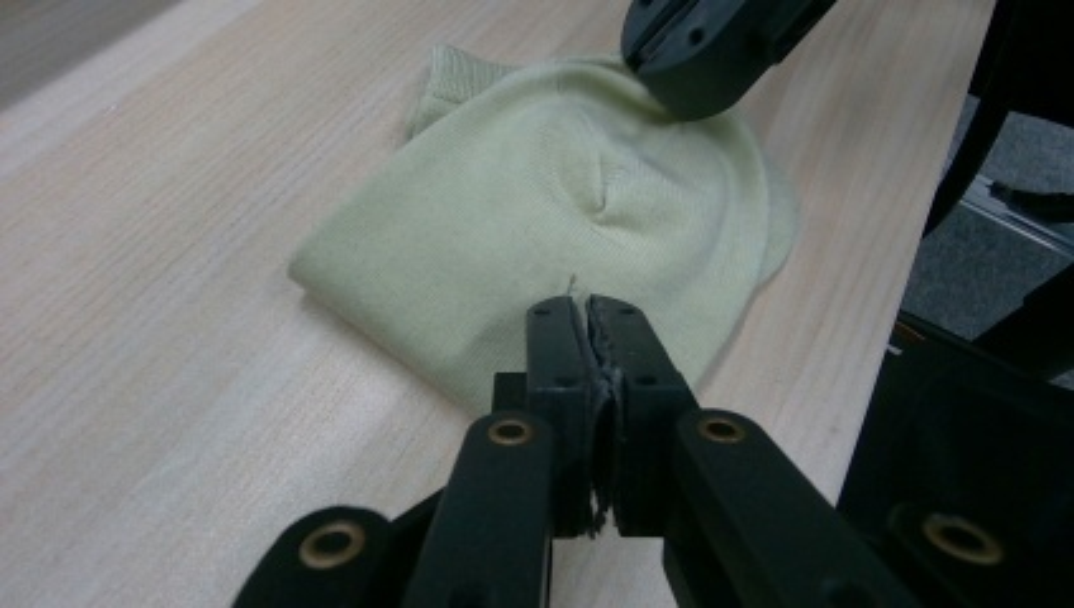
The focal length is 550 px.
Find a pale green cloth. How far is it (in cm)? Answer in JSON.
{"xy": [550, 193], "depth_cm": 11.6}
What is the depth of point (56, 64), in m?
0.136
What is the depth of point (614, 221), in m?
0.117
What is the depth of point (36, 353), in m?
0.107
